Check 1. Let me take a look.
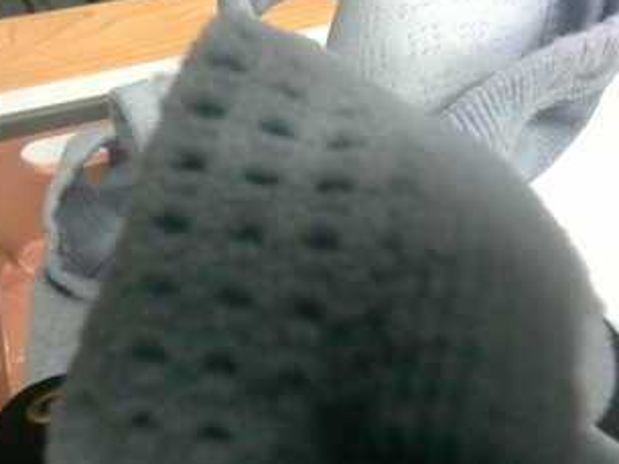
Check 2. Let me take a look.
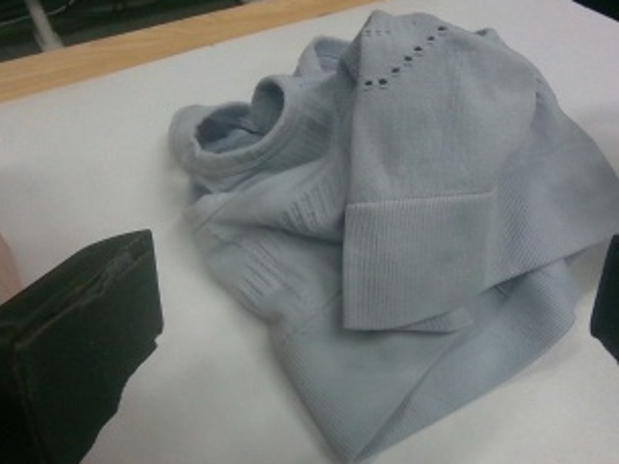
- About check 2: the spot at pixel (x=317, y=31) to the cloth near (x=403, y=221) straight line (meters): 0.299
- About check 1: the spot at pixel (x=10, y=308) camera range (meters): 0.240
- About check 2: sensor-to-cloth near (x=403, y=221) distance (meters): 0.186
